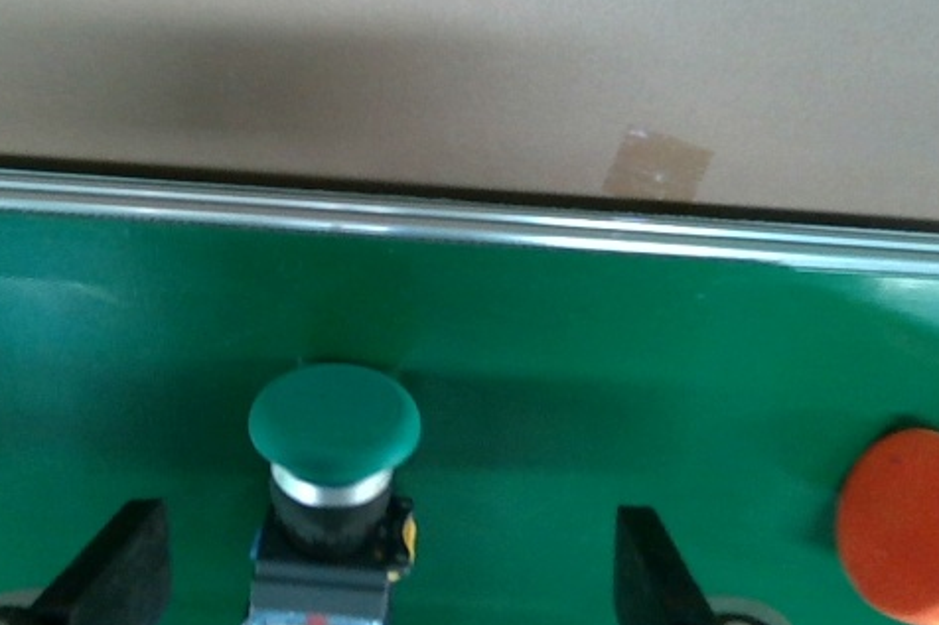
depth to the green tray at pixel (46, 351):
182 millimetres
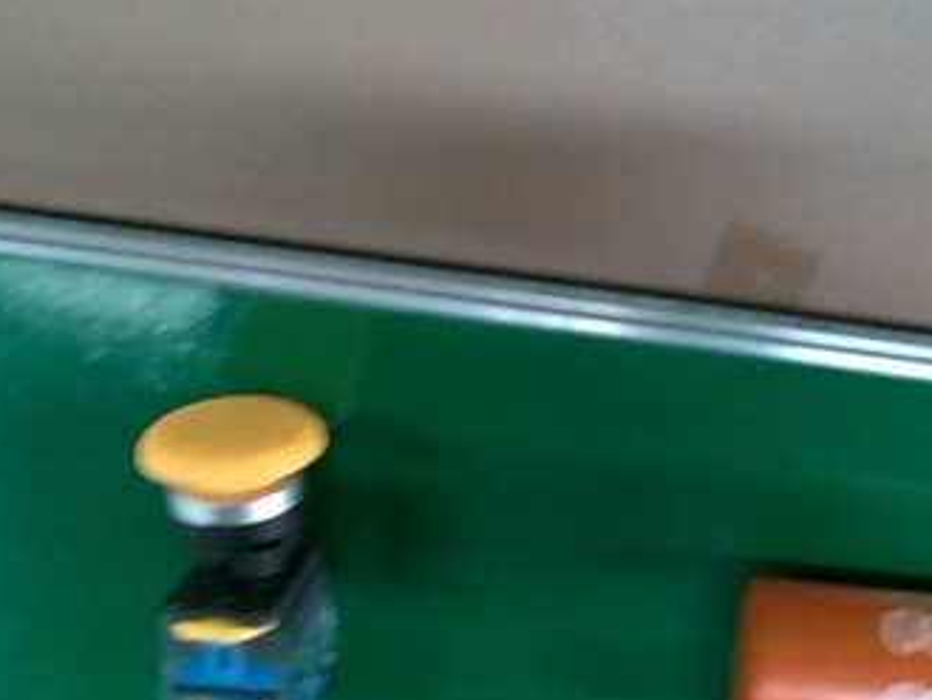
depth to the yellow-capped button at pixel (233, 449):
238 millimetres
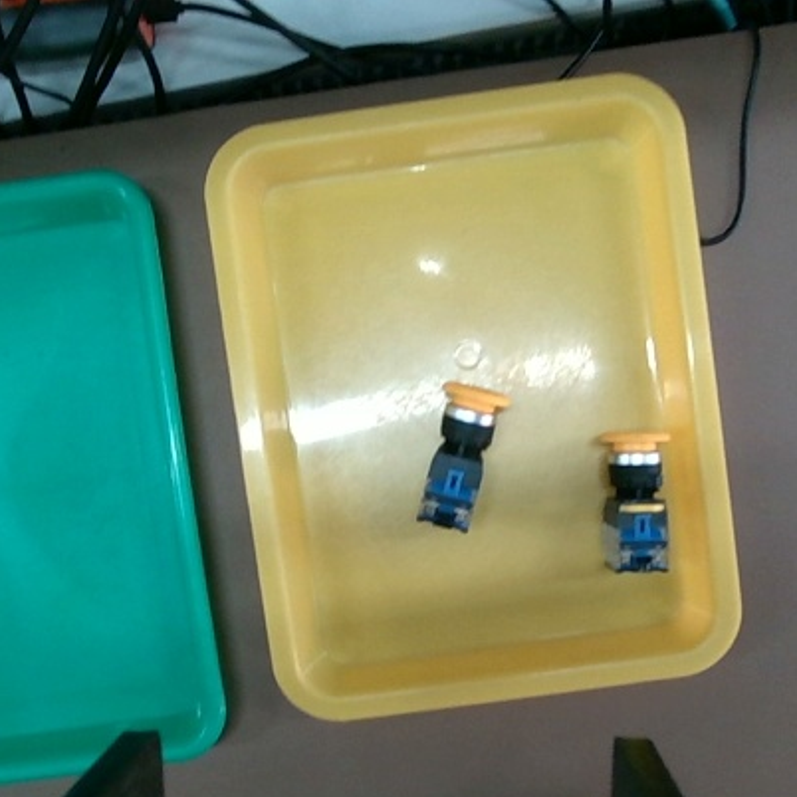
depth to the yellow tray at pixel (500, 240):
446 millimetres
